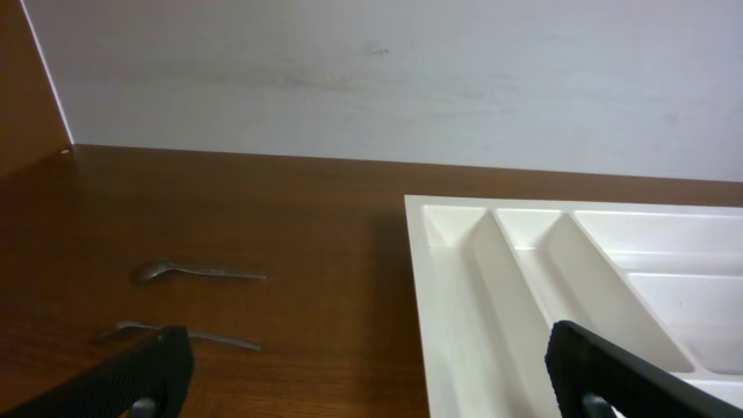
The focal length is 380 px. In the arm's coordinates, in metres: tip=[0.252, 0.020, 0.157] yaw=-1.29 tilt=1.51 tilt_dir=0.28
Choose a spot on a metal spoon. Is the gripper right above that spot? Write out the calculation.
Metal spoon: pixel (156, 267)
Spot straight below the gripper: below the picture
Offset right in the picture: about -0.209 m
Offset up in the picture: about 0.228 m
Picture right, in the arm's axes = (cos(yaw), sin(yaw)) = (cos(-1.29), sin(-1.29)) = (0.277, -0.961)
Picture up, in the arm's axes = (-sin(yaw), cos(yaw)) = (0.961, 0.277)
Move = offset right * picture right + offset up * picture up = -0.209 * (0.277, -0.961) + 0.228 * (0.961, 0.277) = (0.161, 0.264) m
New position = tip + move = (0.252, 0.020) + (0.161, 0.264) = (0.413, 0.284) m
Length of the move = sqrt(0.161^2 + 0.264^2) = 0.309 m
Lined up (within 0.02 m)? 0.309 >= 0.02, so no
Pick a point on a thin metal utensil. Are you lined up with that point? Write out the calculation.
Thin metal utensil: pixel (122, 325)
Spot straight below the gripper: below the picture
Offset right in the picture: about -0.200 m
Offset up in the picture: about 0.154 m
Picture right, in the arm's axes = (cos(yaw), sin(yaw)) = (cos(-1.29), sin(-1.29)) = (0.277, -0.961)
Picture up, in the arm's axes = (-sin(yaw), cos(yaw)) = (0.961, 0.277)
Move = offset right * picture right + offset up * picture up = -0.200 * (0.277, -0.961) + 0.154 * (0.961, 0.277) = (0.093, 0.235) m
New position = tip + move = (0.252, 0.020) + (0.093, 0.235) = (0.345, 0.255) m
Length of the move = sqrt(0.093^2 + 0.235^2) = 0.253 m
Lined up (within 0.02 m)? 0.253 >= 0.02, so no
